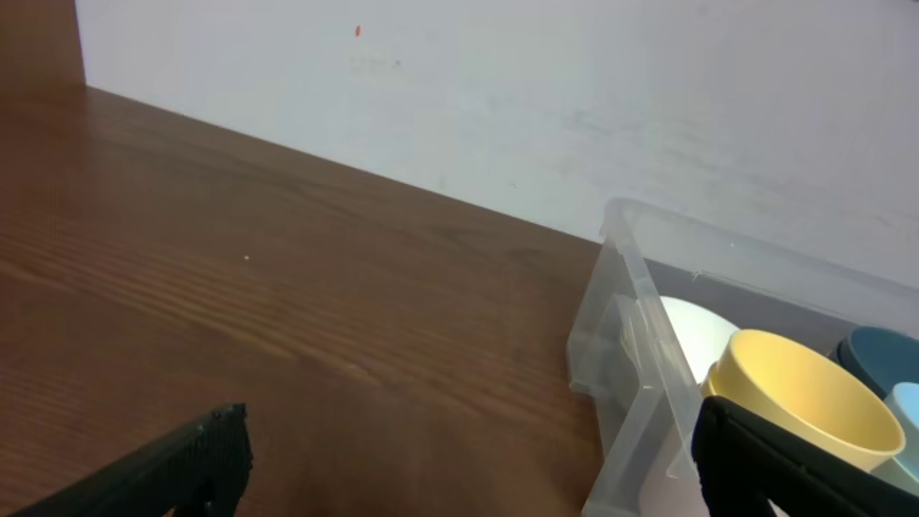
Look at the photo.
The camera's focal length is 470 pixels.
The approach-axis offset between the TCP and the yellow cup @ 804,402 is 4.0 in.
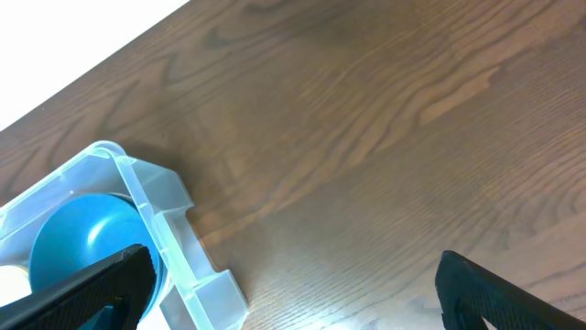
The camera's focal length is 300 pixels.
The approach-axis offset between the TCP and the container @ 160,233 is 7.0 in.
